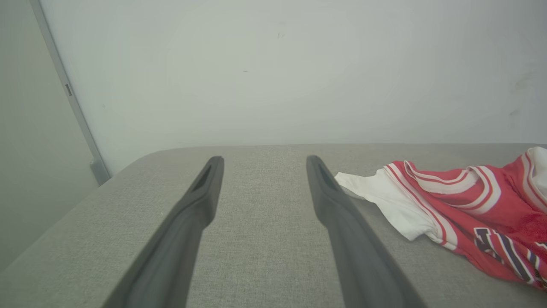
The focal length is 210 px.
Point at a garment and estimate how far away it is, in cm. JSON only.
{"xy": [475, 206], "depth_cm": 23.2}
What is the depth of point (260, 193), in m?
0.34
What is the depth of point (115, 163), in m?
0.83
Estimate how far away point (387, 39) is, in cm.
56.9
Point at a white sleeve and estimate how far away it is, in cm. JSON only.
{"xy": [374, 188], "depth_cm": 32.4}
